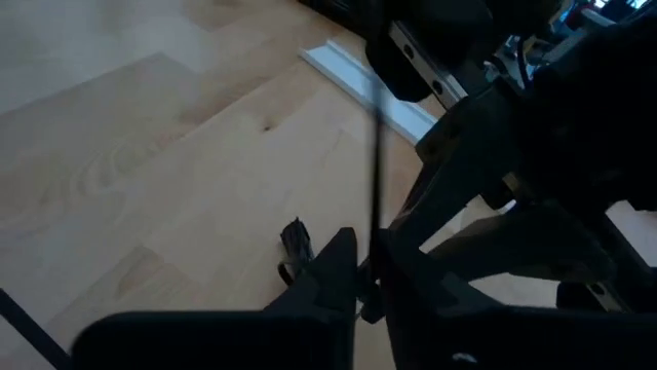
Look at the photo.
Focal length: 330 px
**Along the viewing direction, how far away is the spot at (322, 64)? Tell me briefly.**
The spot at (322, 64) sits 14.4 inches from the camera.

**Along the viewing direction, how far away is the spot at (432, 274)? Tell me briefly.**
The spot at (432, 274) sits 2.9 inches from the camera.

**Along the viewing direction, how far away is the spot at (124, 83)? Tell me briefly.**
The spot at (124, 83) sits 10.5 inches from the camera.

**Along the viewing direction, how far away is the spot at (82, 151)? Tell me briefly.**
The spot at (82, 151) sits 8.6 inches from the camera.

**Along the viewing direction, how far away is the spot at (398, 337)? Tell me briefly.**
The spot at (398, 337) sits 3.1 inches from the camera.

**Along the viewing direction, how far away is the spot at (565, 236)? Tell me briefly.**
The spot at (565, 236) sits 4.6 inches from the camera.

